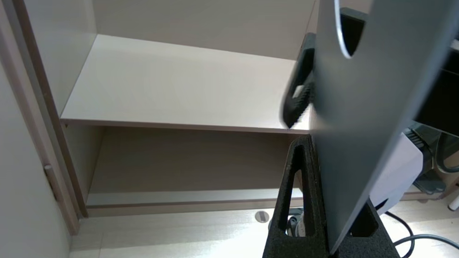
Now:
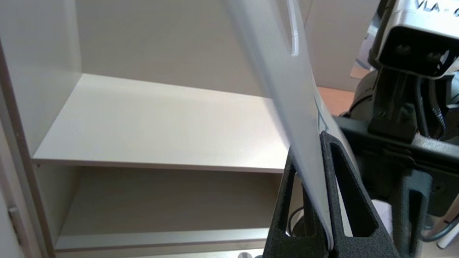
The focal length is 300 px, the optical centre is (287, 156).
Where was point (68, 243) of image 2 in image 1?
[97, 200]
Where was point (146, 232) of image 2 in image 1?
[167, 191]
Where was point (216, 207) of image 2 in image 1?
[233, 168]
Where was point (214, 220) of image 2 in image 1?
[231, 180]
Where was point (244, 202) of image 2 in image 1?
[259, 163]
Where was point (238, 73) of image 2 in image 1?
[252, 33]
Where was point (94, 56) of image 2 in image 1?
[109, 16]
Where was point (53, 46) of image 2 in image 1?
[69, 4]
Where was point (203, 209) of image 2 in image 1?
[220, 170]
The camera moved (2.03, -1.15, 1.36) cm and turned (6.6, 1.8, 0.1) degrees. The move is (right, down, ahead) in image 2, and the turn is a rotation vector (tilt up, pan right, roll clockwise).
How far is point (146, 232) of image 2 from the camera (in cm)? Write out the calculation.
In image 1: (167, 191)
Lens distortion: small
Without the rotation = (167, 191) rotated by (-6.6, -1.8, -0.1) degrees = (153, 228)
Disparity in x = 153 - 146 = 7 px, too small to triangulate
Estimated depth ≈ 94.3 cm
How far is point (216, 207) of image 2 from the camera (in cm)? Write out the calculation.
In image 1: (233, 168)
Lens distortion: small
Without the rotation = (233, 168) rotated by (-6.6, -1.8, -0.1) degrees = (223, 203)
Disparity in x = 223 - 216 = 7 px, too small to triangulate
Estimated depth ≈ 111.5 cm
